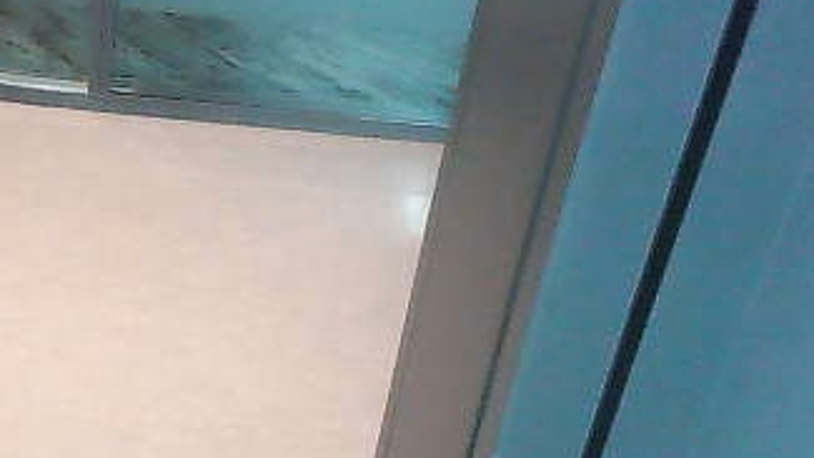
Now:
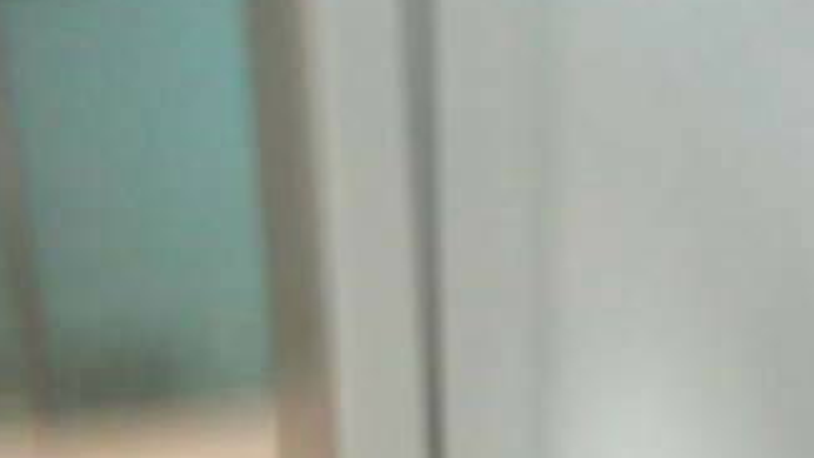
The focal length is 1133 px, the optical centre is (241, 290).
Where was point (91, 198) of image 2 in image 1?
out of view
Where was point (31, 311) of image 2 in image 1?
out of view
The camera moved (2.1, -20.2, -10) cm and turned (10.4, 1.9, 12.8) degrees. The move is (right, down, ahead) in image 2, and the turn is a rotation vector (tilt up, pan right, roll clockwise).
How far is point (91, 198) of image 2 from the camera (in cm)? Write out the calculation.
Same point in image 1: out of view, so can't triangulate
Estimated depth: about 256.3 cm
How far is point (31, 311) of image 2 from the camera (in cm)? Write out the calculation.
Same point in image 1: out of view, so can't triangulate
Estimated depth: about 264.2 cm
